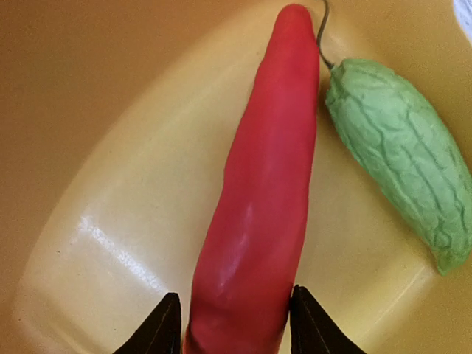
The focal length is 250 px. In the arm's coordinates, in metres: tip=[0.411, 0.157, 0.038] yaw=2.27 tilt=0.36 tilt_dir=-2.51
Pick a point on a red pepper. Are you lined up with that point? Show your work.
Red pepper: at (249, 256)
Going straight down, the gripper lands at: (232, 303)
Offset right in the picture ≈ 0.005 m
Offset up in the picture ≈ 0.027 m
Picture right, in the arm's axes = (cos(yaw), sin(yaw)) = (cos(2.27), sin(2.27)) = (-0.644, 0.765)
Picture up, in the arm's axes = (-sin(yaw), cos(yaw)) = (-0.765, -0.644)
Move = offset right × picture right + offset up × picture up = 0.005 × (-0.644, 0.765) + 0.027 × (-0.765, -0.644) = (-0.024, -0.014) m
New position = tip + move = (0.411, 0.157) + (-0.024, -0.014) = (0.387, 0.143) m
Distance to move = √((-0.024)² + (-0.014)²) = 0.028 m
Lined up (within 0.02 m)? 0.028 ≥ 0.02, so no
